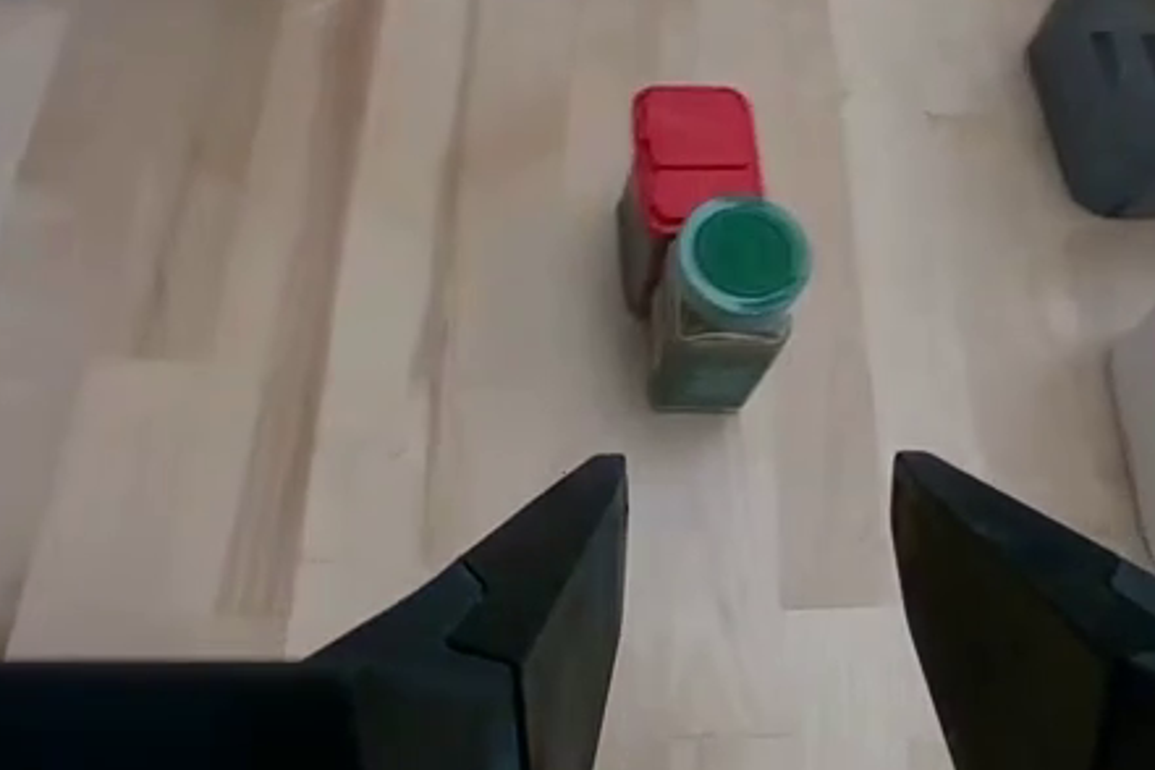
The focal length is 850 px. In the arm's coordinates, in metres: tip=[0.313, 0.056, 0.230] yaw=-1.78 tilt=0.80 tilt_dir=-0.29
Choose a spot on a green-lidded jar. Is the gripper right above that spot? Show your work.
Green-lidded jar: pixel (737, 286)
Where the gripper would land: (647, 649)
Gap right in the picture ≈ 0.020 m
Gap up in the picture ≈ 0.101 m
Picture right, in the arm's axes = (cos(yaw), sin(yaw)) = (cos(-1.78), sin(-1.78)) = (-0.208, -0.978)
Picture up, in the arm's axes = (-sin(yaw), cos(yaw)) = (0.978, -0.208)
Move = gap right × picture right + gap up × picture up = 0.020 × (-0.208, -0.978) + 0.101 × (0.978, -0.208) = (0.095, -0.041) m
New position = tip + move = (0.313, 0.056) + (0.095, -0.041) = (0.408, 0.015) m
Distance to move = √(0.095² + (-0.041)²) = 0.103 m
Lined up (within 0.02 m)? 0.103 ≥ 0.02, so no
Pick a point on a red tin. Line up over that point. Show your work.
Red tin: pixel (692, 142)
Where the gripper would land: (647, 649)
Gap right in the picture ≈ 0.008 m
Gap up in the picture ≈ 0.172 m
Picture right, in the arm's axes = (cos(yaw), sin(yaw)) = (cos(-1.78), sin(-1.78)) = (-0.208, -0.978)
Picture up, in the arm's axes = (-sin(yaw), cos(yaw)) = (0.978, -0.208)
Move = gap right × picture right + gap up × picture up = 0.008 × (-0.208, -0.978) + 0.172 × (0.978, -0.208) = (0.167, -0.044) m
New position = tip + move = (0.313, 0.056) + (0.167, -0.044) = (0.480, 0.012) m
Distance to move = √(0.167² + (-0.044)²) = 0.173 m
Already lined up (within 0.02 m)? 0.173 ≥ 0.02, so no
